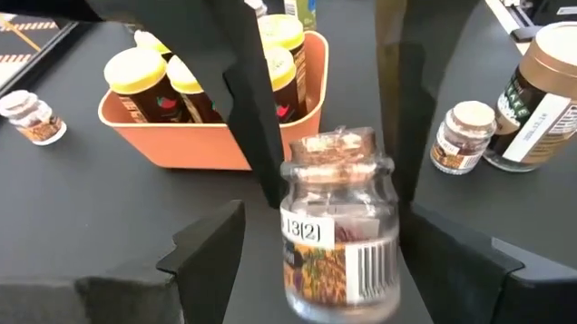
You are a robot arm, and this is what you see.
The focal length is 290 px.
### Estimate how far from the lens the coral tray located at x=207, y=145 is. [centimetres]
about 25.9 cm

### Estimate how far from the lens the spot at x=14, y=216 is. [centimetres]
about 30.0 cm

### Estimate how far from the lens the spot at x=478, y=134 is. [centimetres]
about 23.6 cm

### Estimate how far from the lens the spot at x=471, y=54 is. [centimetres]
about 38.2 cm

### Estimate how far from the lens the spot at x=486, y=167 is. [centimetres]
about 27.4 cm

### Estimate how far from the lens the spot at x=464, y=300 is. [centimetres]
about 6.8 cm

